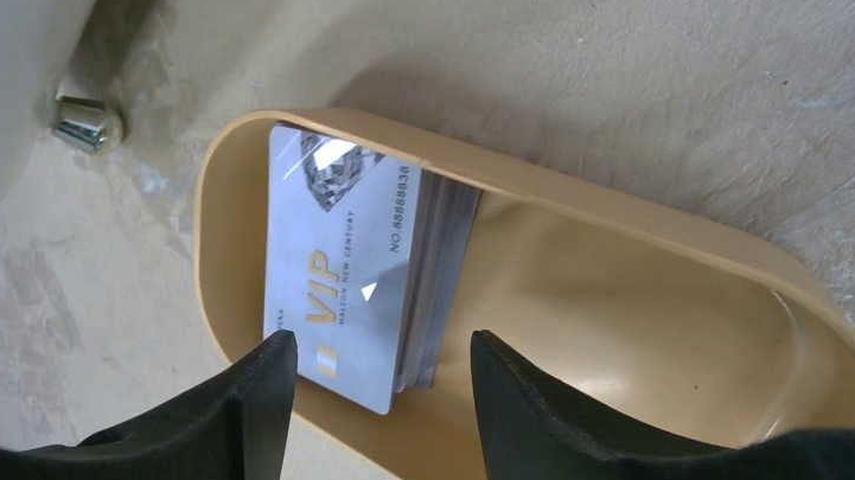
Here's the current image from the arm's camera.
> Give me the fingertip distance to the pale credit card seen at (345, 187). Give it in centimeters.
~5 centimetres
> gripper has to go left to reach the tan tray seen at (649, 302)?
no
